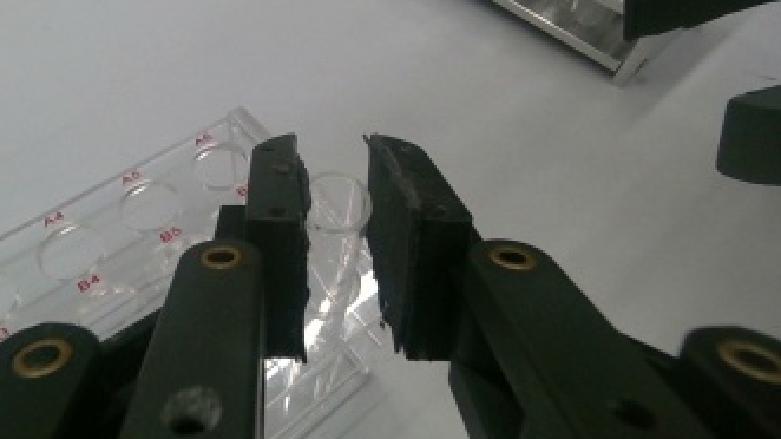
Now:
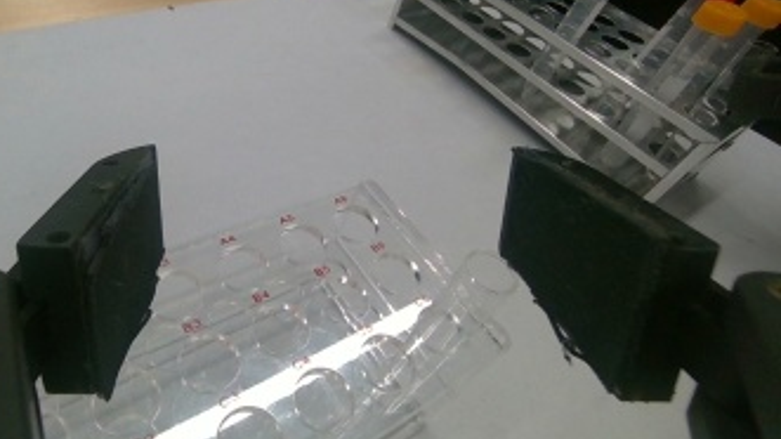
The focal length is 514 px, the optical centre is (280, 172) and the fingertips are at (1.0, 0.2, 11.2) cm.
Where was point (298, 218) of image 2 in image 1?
[146, 174]
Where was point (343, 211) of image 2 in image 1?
[210, 150]
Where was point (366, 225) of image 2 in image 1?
[237, 163]
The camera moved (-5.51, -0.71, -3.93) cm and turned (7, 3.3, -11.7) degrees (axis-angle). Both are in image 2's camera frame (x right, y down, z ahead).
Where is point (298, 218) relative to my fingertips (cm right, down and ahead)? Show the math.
Same point in image 1: (146, 174)
Lens distortion: small
Corrected for the turn = (146, 174) rotated by (-7, -3.3, 11.7) degrees = (109, 206)
Disparity in x = 109 - 298 = -189 px
Pixels from centre = 109 - 280 = -171 px
Depth = (focal length · move right - pixels from centre · move ahead) / disparity = (514 · (-5.51) - (-171) · (-3.93)) / (-189) = (-2832.14 - 672.03) / (-189) = -3504.17 / (-189) = 18.5 cm
Right of the camera = (x - centre x) · depth / focal length = (298 - 280) · 18.5 / 514 = 0.6 cm
Down from the camera = (y - centre y) · depth / focal length = (218 - 172) · 18.5 / 514 = 1.7 cm
Offset = (right, down, depth) - fingertips = (0.6, 1.7, 18.5) - (1.0, 0.2, 11.2) = (-0.4, 1.5, 7.3) cm
Between the fingers? no
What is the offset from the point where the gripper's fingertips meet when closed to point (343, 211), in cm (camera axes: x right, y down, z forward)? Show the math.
Same point in image 1: (210, 150)
Lens distortion: small
Corrected for the turn = (210, 150) rotated by (-7, -3.3, 11.7) degrees = (179, 196)
Disparity in x = 179 - 343 = -164 px
Pixels from centre = 179 - 280 = -101 px
Depth = (focal length · move right - pixels from centre · move ahead) / disparity = (514 · (-5.51) - (-101) · (-3.93)) / (-164) = (-2832.14 - 396.93) / (-164) = -3229.07 / (-164) = 19.7 cm
Right of the camera = (x - centre x) · depth / focal length = (343 - 280) · 19.7 / 514 = 2.4 cm
Down from the camera = (y - centre y) · depth / focal length = (211 - 172) · 19.7 / 514 = 1.5 cm
Offset = (right, down, depth) - fingertips = (2.4, 1.5, 19.7) - (1.0, 0.2, 11.2) = (1.4, 1.3, 8.5) cm
Between the fingers? no
